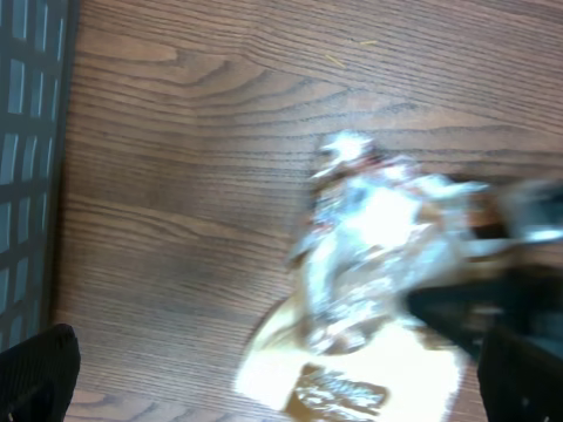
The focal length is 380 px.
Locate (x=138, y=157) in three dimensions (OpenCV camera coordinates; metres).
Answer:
(-0.110, -0.041, 0.290)

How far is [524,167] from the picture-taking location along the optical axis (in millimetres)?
311

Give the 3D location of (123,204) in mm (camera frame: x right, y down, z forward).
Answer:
(-123, -5, 294)

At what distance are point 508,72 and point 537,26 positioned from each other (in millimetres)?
40

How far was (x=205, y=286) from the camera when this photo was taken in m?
0.307

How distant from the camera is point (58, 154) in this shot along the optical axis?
27.4cm

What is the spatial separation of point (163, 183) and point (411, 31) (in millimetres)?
223

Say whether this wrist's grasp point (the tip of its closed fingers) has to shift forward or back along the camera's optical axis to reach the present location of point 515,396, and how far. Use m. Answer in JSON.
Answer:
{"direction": "back", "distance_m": 0.019}

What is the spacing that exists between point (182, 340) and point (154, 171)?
5.51 inches

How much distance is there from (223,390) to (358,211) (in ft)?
0.622

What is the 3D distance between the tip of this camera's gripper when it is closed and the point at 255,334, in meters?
0.231

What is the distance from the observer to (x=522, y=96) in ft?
0.994

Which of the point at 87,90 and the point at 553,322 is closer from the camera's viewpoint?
the point at 553,322

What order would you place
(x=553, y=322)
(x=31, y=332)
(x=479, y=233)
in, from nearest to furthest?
(x=553, y=322), (x=31, y=332), (x=479, y=233)

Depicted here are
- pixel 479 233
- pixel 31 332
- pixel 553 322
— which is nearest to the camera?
pixel 553 322

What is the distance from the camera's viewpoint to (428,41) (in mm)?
293

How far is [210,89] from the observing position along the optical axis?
0.941ft

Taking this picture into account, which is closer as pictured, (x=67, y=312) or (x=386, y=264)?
(x=386, y=264)

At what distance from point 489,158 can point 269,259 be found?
0.195m

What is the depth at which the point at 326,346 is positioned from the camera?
0.292 meters

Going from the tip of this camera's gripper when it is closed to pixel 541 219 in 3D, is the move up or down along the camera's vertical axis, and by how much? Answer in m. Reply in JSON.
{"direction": "up", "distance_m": 0.029}

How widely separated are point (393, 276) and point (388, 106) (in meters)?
0.130

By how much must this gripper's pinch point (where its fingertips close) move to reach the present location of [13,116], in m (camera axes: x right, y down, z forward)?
(-0.141, -0.085, 0.104)

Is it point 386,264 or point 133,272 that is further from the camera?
point 133,272

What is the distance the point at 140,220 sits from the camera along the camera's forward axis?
0.297 m

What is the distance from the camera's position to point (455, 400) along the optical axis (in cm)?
33.5

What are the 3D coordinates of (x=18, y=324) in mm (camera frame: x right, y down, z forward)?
(-172, 74, 242)
